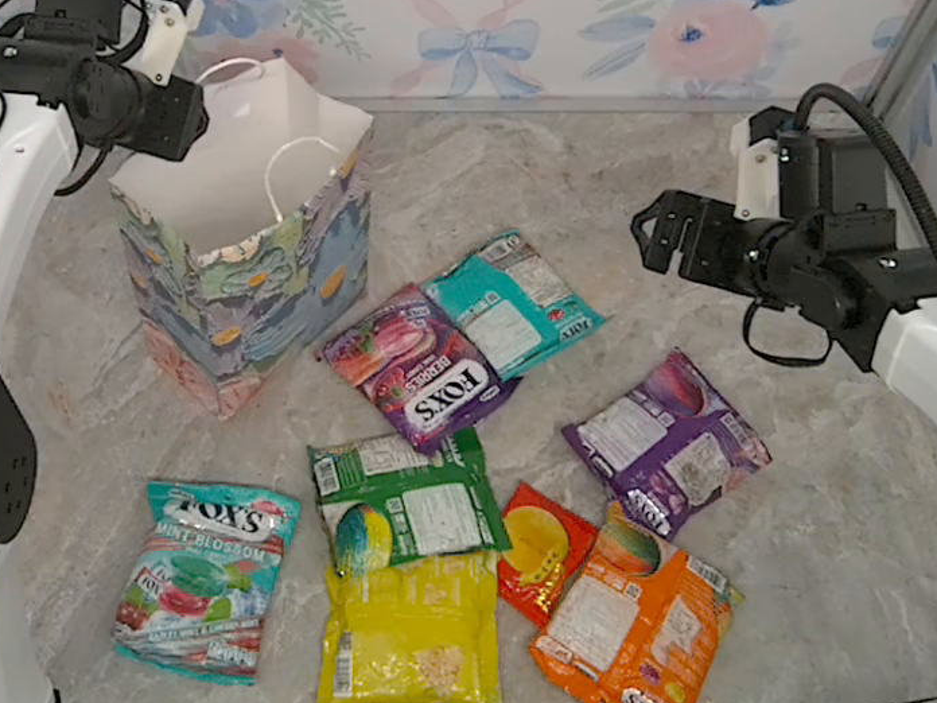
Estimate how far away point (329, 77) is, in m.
1.24
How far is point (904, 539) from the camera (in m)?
0.90
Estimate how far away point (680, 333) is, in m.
1.03
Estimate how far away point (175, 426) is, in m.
0.96
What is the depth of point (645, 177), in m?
1.17
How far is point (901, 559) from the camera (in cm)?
88.7
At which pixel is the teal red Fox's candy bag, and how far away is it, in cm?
(210, 568), 84.5 cm
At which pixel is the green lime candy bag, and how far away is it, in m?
(385, 501), 0.879 m
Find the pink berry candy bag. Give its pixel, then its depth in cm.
(407, 360), 97.7 cm
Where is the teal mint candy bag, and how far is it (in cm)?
(512, 300), 102.4 cm
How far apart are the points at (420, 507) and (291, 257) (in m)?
0.25
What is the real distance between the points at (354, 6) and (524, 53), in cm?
21.8
